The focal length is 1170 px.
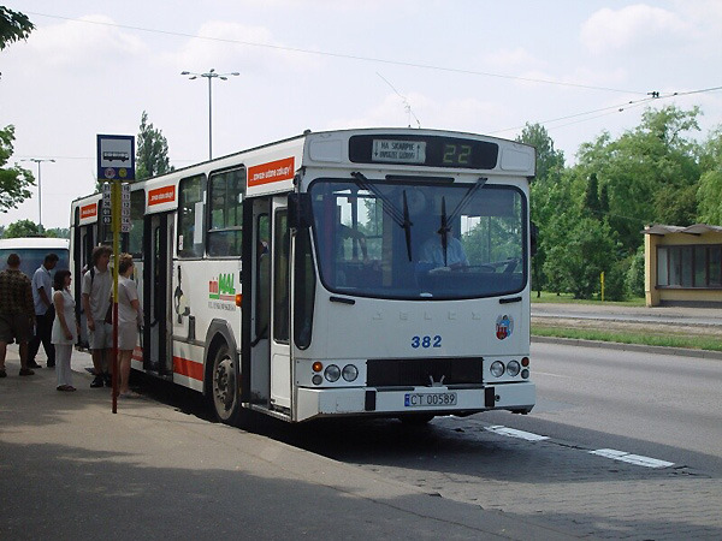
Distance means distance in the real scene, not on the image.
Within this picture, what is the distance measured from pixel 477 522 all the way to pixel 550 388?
996cm

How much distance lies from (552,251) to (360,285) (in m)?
62.9

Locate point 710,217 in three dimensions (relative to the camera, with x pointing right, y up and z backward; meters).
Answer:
(22.85, 3.50, -76.75)

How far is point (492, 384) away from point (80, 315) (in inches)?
420

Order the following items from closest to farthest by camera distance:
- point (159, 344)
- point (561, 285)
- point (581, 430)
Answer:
point (581, 430) < point (159, 344) < point (561, 285)

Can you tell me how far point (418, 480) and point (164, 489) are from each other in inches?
94.4

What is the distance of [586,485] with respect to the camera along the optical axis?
9.57 m

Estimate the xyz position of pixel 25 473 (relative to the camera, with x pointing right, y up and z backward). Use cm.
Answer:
(-260, -157, -909)

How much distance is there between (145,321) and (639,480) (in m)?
8.63

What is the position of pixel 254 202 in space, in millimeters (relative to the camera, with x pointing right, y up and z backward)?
(-1114, 711, -12281)

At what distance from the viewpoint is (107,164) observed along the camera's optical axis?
13.9 meters

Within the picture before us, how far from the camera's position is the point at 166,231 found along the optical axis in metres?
15.6

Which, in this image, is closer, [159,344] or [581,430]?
[581,430]

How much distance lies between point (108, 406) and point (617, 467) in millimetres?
6251

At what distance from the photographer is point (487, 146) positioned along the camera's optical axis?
11594mm

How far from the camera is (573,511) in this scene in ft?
27.6

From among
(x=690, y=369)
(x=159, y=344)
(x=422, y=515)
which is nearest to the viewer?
(x=422, y=515)

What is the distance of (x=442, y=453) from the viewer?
11406 millimetres

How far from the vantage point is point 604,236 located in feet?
230

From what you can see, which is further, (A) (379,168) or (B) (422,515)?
(A) (379,168)

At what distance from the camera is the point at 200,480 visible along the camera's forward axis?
348 inches

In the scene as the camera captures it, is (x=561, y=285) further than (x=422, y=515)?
Yes

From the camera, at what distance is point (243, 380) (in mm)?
11992
